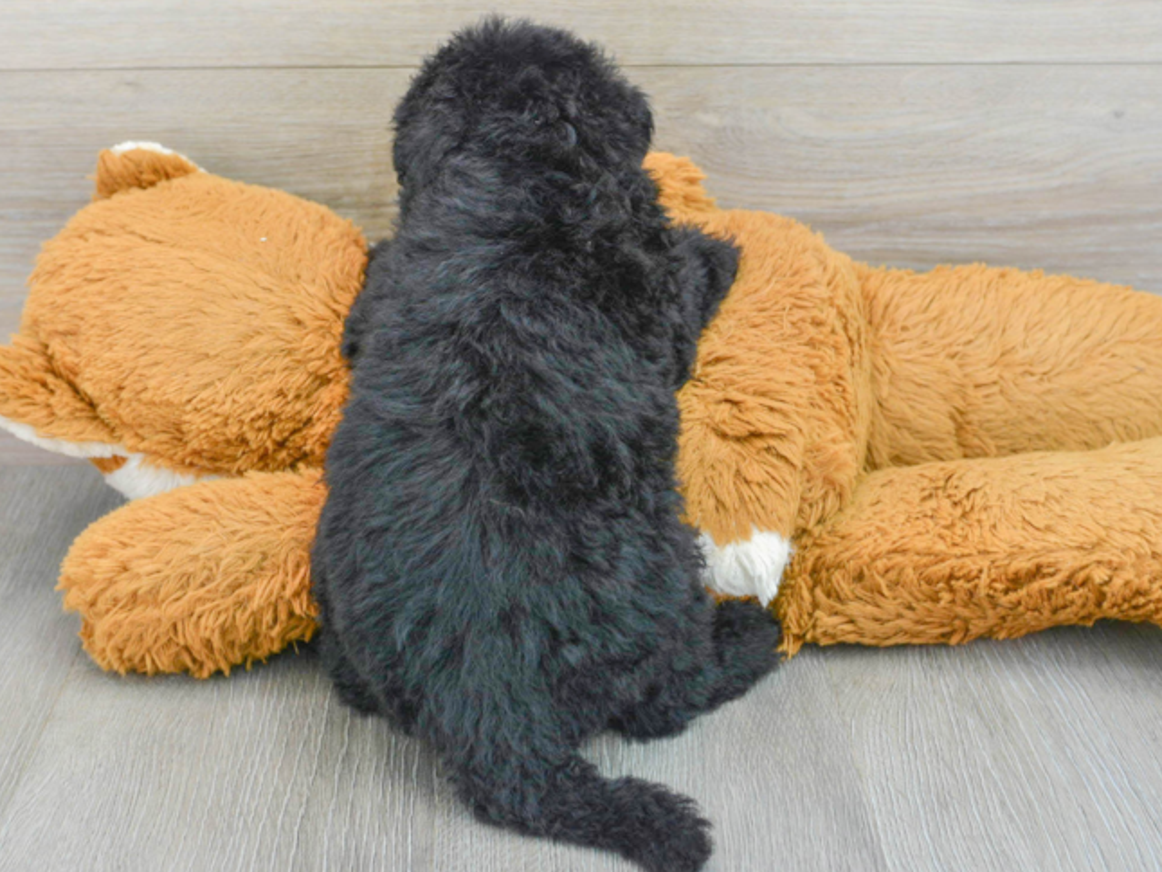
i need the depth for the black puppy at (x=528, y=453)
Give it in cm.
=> approx. 62.0 cm
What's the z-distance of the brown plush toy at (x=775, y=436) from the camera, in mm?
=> approx. 681 mm
